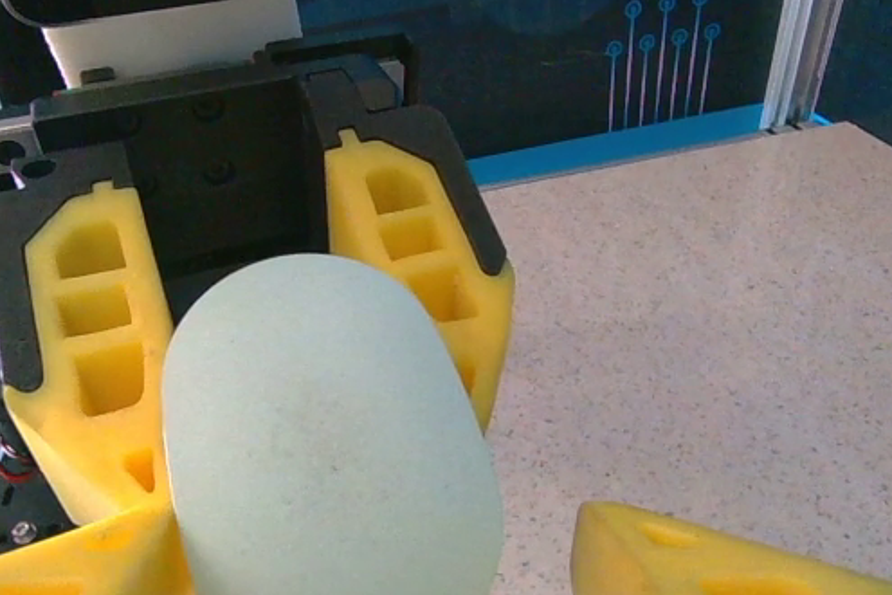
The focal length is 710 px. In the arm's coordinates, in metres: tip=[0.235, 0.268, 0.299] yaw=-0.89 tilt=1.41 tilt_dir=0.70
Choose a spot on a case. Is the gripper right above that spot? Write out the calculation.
Case: at (330, 469)
Going straight down, the gripper lands at: (387, 539)
Error right in the image: about -0.005 m
Error up in the image: about 0.000 m
Image right, in the arm's axes = (cos(yaw), sin(yaw)) = (cos(-0.89), sin(-0.89)) = (0.629, -0.777)
Image up, in the arm's axes = (-sin(yaw), cos(yaw)) = (0.777, 0.629)
Move = error right * image right + error up * image up = -0.005 * (0.629, -0.777) + 0.000 * (0.777, 0.629) = (-0.003, 0.004) m
Goal = tip + move = (0.235, 0.268) + (-0.003, 0.004) = (0.232, 0.272) m
Length of the move = sqrt((-0.003)^2 + 0.004^2) = 0.005 m
Lined up (within 0.02 m)? 0.005 < 0.02, so yes
